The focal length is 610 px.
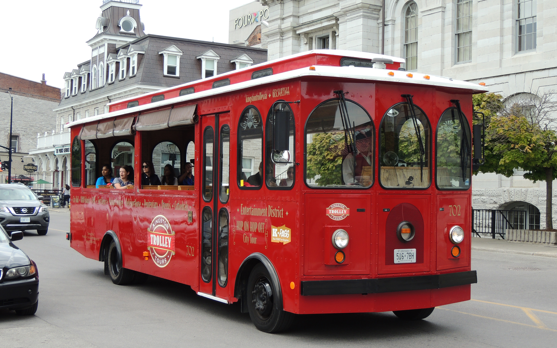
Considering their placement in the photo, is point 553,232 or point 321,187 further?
point 553,232

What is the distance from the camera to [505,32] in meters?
24.9

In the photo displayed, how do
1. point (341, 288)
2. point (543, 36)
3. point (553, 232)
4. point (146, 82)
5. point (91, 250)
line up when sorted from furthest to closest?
point (146, 82)
point (543, 36)
point (553, 232)
point (91, 250)
point (341, 288)

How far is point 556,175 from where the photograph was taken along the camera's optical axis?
19.7 metres

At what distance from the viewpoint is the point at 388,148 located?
6.98 metres

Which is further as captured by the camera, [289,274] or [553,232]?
[553,232]

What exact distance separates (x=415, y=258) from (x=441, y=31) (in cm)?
2229

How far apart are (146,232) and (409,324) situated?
4.62m

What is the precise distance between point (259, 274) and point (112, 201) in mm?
5035

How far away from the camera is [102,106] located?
51125 millimetres

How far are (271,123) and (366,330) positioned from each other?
2.80m

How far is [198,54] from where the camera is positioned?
47906mm

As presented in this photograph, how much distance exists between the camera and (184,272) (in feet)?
29.2

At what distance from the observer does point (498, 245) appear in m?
19.8

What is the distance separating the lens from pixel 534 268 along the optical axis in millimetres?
14297

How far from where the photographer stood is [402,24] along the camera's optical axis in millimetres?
29750

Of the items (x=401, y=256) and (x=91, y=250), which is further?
(x=91, y=250)

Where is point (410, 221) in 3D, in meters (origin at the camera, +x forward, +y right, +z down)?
(7.06, 1.53, 0.55)

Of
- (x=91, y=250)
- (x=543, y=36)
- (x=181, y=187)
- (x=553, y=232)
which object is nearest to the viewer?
(x=181, y=187)

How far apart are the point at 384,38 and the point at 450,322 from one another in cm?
2404

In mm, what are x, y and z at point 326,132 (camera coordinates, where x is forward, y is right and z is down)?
(6773, 533, -464)

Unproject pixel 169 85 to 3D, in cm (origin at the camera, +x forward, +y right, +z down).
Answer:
(4706, -846, -685)

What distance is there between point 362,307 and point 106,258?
21.4ft
